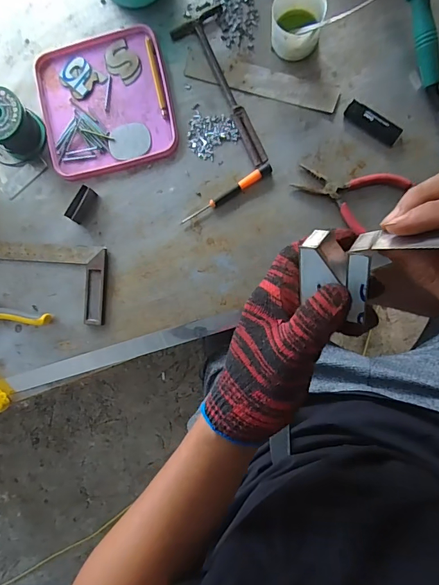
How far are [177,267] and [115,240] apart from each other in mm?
101

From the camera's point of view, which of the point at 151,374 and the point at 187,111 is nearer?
the point at 187,111

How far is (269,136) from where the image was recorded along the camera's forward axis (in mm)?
555

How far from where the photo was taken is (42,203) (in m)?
0.58

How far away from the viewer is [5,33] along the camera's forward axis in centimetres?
59.9

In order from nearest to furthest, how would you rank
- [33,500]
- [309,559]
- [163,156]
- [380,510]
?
[309,559] < [380,510] < [163,156] < [33,500]

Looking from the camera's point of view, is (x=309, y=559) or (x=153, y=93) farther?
(x=153, y=93)

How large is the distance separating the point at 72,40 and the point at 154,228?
1.006 ft

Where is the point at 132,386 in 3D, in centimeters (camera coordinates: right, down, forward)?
(-30.5, 33.1, 132.9)

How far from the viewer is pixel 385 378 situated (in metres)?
0.51

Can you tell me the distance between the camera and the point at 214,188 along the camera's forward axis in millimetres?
560

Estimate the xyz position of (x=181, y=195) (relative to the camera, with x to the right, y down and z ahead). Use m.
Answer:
(-0.055, -0.138, 0.562)

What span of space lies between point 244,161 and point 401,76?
0.24m

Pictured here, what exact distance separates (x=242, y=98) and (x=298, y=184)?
14.6 cm

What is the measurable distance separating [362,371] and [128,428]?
1029 millimetres

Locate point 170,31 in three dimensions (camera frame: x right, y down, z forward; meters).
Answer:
(-0.070, -0.367, 0.573)

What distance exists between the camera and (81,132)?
577 mm

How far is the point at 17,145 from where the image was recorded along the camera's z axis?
585 mm

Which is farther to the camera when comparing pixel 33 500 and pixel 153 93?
pixel 33 500

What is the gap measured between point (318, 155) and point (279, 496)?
1.426 ft

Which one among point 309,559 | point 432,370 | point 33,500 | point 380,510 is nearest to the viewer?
point 309,559

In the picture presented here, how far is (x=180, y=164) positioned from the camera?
0.56 meters

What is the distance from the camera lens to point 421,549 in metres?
0.28
